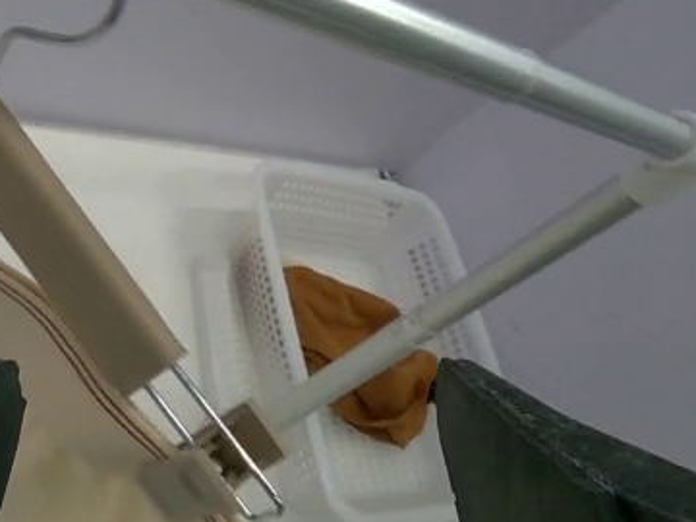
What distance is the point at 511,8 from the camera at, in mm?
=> Around 784 millimetres
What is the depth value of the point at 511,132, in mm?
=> Around 918 millimetres
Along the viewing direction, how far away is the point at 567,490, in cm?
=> Around 9.1 centimetres
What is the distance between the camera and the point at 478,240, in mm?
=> Around 946 millimetres
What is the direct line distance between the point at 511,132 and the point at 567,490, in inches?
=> Around 33.9 inches
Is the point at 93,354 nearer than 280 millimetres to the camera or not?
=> Yep
